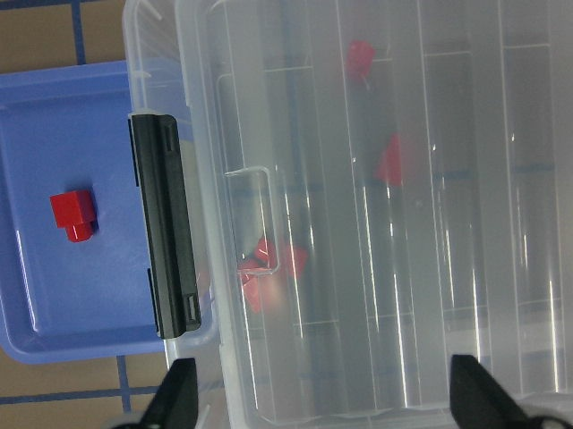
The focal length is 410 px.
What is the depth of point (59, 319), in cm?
51.4
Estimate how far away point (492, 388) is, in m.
0.120
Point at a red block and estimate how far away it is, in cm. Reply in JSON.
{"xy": [74, 214], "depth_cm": 47.8}
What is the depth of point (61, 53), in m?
0.479
